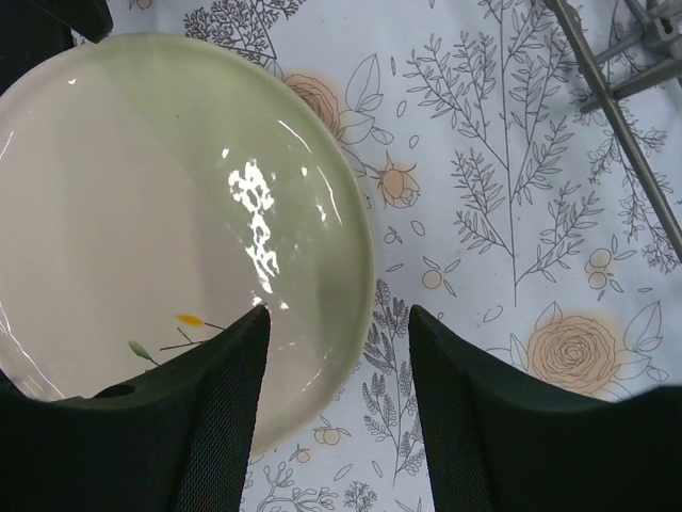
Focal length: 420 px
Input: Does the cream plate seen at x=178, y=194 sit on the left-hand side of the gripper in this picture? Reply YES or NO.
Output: YES
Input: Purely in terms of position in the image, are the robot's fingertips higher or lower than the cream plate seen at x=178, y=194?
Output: lower
